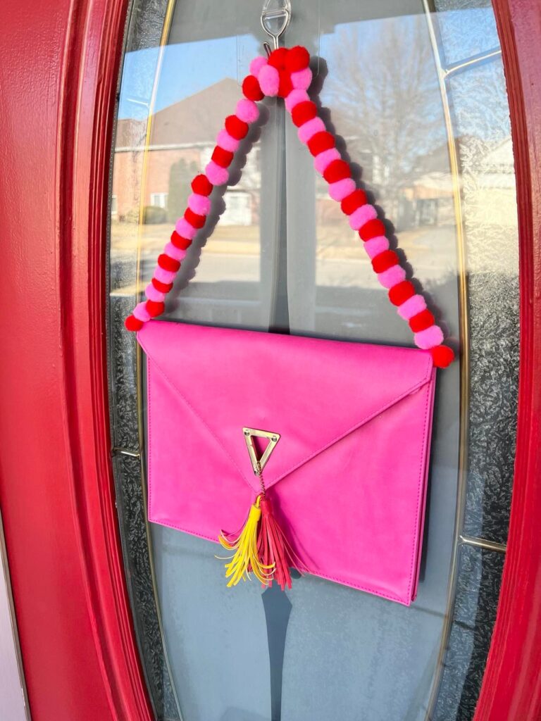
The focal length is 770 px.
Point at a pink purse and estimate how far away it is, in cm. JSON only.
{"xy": [291, 407], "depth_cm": 78.4}
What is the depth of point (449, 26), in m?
0.705
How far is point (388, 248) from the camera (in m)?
0.738
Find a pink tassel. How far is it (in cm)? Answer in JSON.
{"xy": [275, 548], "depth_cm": 80.8}
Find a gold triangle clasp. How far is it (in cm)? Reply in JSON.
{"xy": [253, 450], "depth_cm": 80.8}
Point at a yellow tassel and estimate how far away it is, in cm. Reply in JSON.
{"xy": [246, 550], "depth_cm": 82.0}
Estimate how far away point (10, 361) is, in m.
0.961
